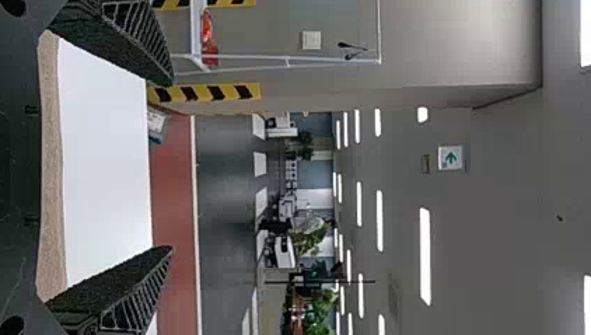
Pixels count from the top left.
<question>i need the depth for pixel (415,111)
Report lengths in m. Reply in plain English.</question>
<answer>That's 4.31 metres.</answer>
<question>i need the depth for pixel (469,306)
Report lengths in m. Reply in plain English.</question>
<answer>That's 2.98 metres.</answer>
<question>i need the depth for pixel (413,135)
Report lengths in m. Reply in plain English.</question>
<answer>That's 4.43 metres.</answer>
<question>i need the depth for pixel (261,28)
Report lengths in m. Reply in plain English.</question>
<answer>That's 2.04 metres.</answer>
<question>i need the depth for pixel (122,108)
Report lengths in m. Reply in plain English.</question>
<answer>That's 0.47 metres.</answer>
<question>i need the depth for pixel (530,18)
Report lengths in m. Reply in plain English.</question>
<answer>That's 1.98 metres.</answer>
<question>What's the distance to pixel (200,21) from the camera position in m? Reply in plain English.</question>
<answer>Close to 1.81 metres.</answer>
